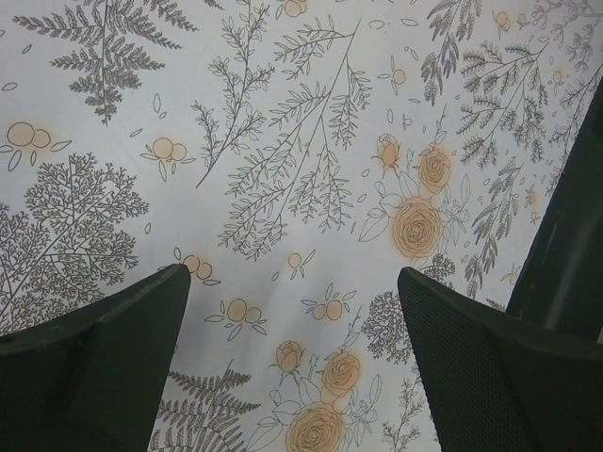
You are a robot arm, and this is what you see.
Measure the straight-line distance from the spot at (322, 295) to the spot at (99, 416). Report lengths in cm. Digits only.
15
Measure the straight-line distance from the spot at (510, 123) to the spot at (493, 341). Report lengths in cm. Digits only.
25
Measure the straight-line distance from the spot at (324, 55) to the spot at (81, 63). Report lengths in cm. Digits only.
13
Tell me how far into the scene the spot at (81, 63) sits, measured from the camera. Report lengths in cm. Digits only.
17
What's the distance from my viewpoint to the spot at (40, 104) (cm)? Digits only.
16
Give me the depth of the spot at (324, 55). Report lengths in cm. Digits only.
21
